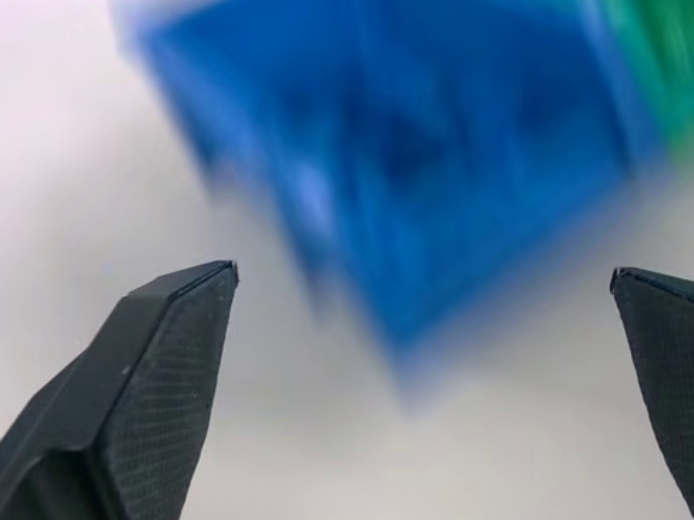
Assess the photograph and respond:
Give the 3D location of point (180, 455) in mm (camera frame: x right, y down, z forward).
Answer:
(-22, 26, 78)

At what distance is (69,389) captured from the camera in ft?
0.212

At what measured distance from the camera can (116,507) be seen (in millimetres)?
63

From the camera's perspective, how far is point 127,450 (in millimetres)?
64

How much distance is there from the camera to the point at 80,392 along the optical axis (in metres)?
0.064

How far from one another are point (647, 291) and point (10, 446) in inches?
3.56

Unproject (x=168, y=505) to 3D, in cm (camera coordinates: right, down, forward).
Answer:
(-2.3, 3.1, 7.4)

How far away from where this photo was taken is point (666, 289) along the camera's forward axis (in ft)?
0.276

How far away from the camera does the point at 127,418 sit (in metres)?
0.064

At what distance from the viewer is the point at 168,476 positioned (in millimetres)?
74

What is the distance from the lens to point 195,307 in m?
0.085

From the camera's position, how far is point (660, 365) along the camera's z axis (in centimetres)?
8.4

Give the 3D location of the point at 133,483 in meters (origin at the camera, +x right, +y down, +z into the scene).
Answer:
(-0.024, 0.025, 0.065)
